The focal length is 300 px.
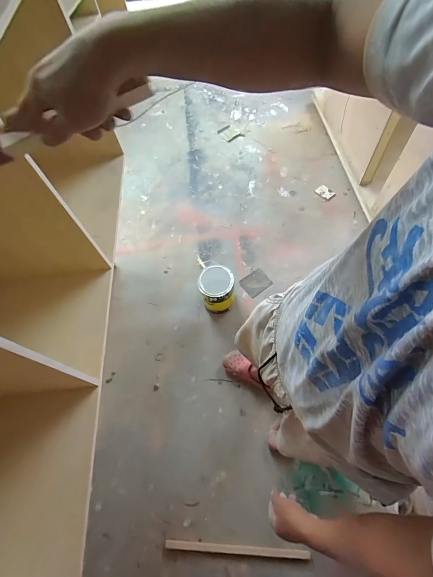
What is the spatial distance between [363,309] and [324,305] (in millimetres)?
96

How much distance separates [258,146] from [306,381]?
1.969 m

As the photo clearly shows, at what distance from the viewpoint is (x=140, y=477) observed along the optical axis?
1223mm

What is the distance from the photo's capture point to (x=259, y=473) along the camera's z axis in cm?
120.0

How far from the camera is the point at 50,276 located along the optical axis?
1.070 m

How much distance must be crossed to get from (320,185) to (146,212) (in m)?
1.071

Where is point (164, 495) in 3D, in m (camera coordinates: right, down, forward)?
(-0.208, 0.825, 1.198)

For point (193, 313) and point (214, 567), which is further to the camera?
point (193, 313)

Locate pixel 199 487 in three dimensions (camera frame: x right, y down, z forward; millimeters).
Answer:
(-69, 793, 1196)

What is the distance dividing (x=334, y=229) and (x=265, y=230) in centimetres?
39.3

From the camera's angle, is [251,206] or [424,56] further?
[251,206]

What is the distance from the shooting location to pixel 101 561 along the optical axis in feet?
3.666

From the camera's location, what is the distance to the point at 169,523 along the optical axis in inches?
45.16

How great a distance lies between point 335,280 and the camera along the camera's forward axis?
36.1 cm

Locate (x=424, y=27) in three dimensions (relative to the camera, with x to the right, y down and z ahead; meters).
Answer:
(0.145, -0.183, 0.210)

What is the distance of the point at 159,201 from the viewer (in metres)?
2.012

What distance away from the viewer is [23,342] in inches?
41.73

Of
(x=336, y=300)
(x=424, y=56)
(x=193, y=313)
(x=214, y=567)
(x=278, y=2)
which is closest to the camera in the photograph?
(x=424, y=56)

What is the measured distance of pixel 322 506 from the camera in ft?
3.687

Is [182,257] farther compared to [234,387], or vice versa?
[182,257]

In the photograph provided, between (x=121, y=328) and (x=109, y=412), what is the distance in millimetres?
381

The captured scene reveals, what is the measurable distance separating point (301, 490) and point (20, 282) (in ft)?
4.241

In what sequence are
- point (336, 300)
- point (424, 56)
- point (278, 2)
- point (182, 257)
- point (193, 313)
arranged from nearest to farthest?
point (424, 56), point (278, 2), point (336, 300), point (193, 313), point (182, 257)
